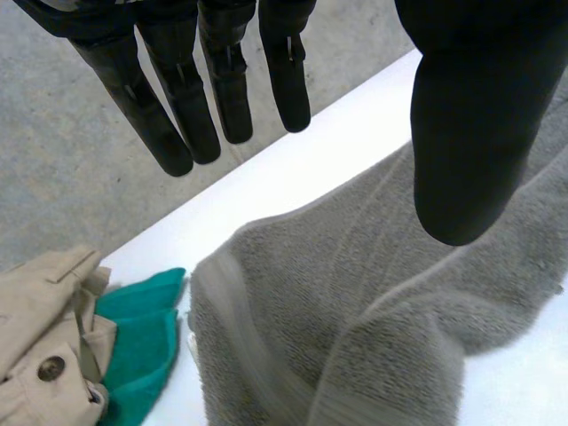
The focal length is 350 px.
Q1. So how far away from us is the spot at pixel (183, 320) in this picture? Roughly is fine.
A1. Approx. 0.36 metres.

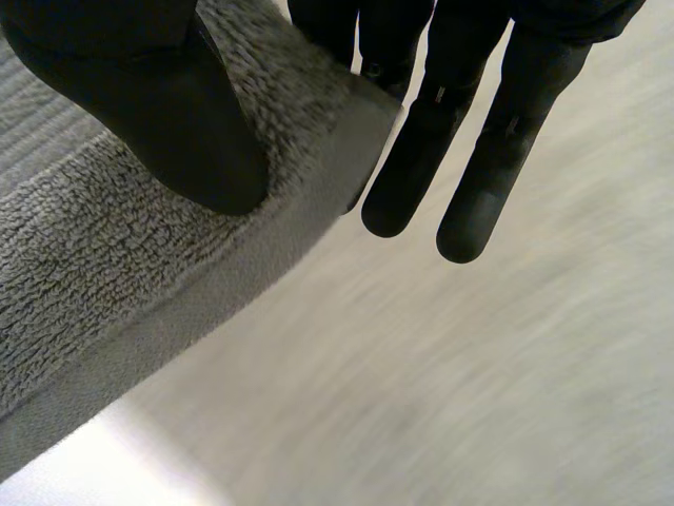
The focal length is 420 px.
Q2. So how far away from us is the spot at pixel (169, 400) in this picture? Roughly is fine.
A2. Approx. 0.53 metres.

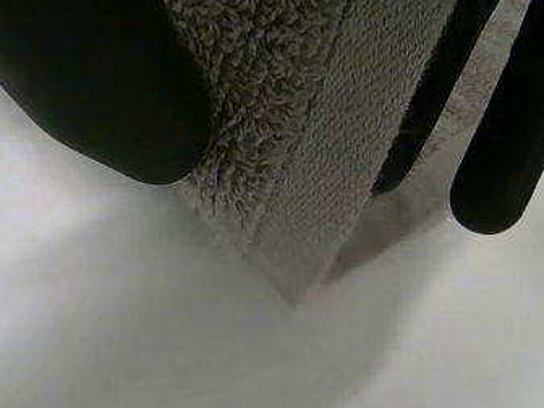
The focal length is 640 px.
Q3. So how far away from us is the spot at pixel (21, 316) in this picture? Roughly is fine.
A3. Approx. 0.16 metres.

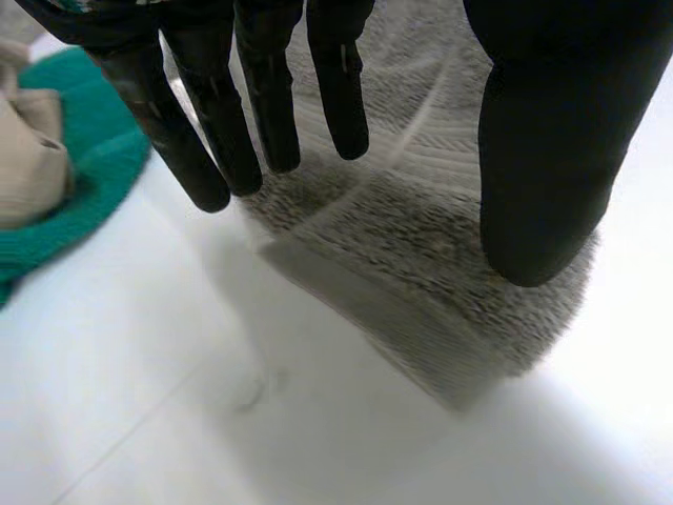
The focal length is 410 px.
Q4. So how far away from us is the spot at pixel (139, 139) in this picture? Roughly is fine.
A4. Approx. 0.27 metres.

